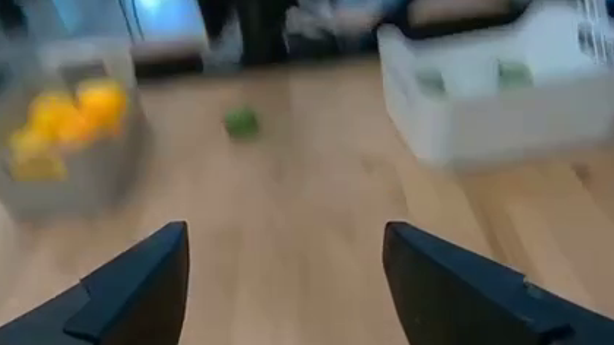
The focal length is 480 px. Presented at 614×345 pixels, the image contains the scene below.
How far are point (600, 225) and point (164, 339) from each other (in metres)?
0.39

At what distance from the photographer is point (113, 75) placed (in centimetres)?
55.6

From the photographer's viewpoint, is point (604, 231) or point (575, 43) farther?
point (575, 43)

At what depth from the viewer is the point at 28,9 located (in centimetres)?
374.0

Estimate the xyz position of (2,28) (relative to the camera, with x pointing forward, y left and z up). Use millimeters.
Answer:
(3445, 2403, 1140)

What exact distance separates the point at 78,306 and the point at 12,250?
16.22 inches

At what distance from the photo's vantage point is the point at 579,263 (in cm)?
35.5

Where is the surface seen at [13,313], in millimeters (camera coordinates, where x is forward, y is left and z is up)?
(344, 229, -111)

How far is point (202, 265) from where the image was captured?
14.67 inches

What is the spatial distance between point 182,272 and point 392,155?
39.1 cm

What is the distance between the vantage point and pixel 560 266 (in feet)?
1.16

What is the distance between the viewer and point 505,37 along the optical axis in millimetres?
520

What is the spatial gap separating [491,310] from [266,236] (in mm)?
329

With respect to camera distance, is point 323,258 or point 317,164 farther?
point 317,164

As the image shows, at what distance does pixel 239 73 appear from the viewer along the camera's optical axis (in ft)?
2.06

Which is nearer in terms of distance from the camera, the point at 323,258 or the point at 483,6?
the point at 323,258

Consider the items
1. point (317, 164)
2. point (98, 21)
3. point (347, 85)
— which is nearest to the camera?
point (317, 164)

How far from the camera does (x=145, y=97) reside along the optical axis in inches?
23.65

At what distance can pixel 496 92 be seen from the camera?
0.40 meters

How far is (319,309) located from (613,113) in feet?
1.00

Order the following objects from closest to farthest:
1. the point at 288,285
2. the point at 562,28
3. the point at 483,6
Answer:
the point at 288,285
the point at 562,28
the point at 483,6

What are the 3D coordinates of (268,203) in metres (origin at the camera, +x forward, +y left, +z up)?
(0.424, 0.036, -0.028)

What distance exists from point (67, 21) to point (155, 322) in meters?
4.01
